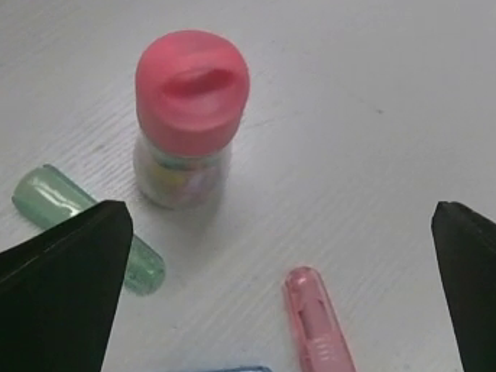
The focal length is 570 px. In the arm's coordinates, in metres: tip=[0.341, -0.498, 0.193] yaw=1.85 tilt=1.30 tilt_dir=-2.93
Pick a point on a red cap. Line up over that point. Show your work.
Red cap: at (193, 77)
Where the gripper would land: (212, 301)
Offset right in the image ≈ -0.024 m
Offset up in the image ≈ 0.058 m
Image right, in the arm's axes = (cos(yaw), sin(yaw)) = (cos(1.85), sin(1.85)) = (-0.276, 0.961)
Image up, in the arm's axes = (-sin(yaw), cos(yaw)) = (-0.961, -0.276)
Move = offset right · image right + offset up · image up = -0.024 · (-0.276, 0.961) + 0.058 · (-0.961, -0.276) = (-0.049, -0.039) m
Goal = tip + move = (0.341, -0.498) + (-0.049, -0.039) = (0.292, -0.537) m
Distance to move = √((-0.049)² + (-0.039)²) = 0.063 m
Lined up before moving (within 0.02 m)? 0.063 ≥ 0.02, so no
